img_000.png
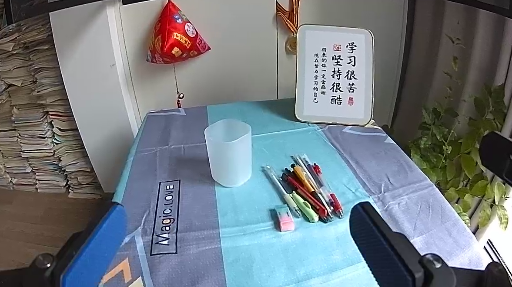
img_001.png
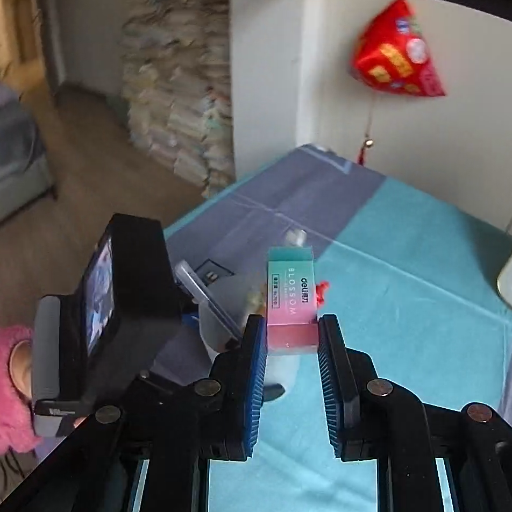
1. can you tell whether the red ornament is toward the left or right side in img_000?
left
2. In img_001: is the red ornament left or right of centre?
right
